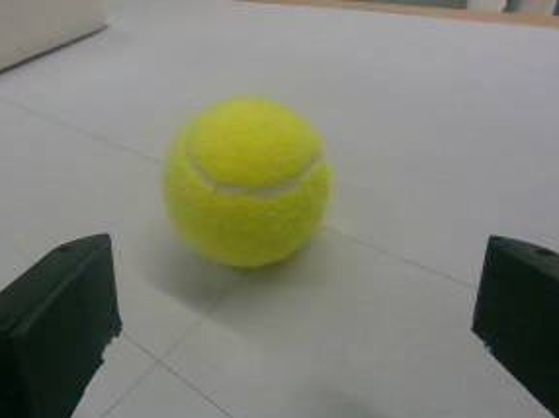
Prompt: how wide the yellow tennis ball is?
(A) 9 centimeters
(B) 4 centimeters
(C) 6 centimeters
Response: (C) 6 centimeters

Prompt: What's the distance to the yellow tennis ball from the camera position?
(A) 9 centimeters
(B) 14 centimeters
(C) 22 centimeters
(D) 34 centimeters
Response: (B) 14 centimeters

